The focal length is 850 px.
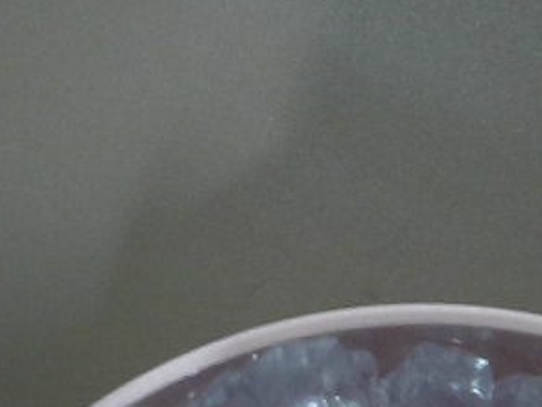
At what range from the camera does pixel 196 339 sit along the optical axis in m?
0.243

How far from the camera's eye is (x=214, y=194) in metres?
0.244

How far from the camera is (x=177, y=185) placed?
0.799ft

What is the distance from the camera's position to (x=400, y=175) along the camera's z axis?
244mm

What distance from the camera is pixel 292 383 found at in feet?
0.593

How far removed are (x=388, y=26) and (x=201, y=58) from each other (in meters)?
0.053

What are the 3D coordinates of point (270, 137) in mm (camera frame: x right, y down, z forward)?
(0, -19, 244)

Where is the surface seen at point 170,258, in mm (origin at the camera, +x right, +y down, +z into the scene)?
(-29, 16, 243)

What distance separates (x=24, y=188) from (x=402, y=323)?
13.6 cm

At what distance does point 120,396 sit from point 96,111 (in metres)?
0.117

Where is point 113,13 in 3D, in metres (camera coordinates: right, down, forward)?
(-0.044, -0.053, 0.243)

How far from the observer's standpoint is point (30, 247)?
0.243m

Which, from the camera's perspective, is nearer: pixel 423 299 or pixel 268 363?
pixel 268 363

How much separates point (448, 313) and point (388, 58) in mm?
116

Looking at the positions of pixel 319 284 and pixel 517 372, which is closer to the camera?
pixel 517 372

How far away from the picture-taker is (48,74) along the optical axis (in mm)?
243

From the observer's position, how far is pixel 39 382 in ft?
0.796

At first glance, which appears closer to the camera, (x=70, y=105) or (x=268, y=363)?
(x=268, y=363)

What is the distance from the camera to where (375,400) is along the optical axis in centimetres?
19.1

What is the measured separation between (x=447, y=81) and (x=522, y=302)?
6.7 centimetres
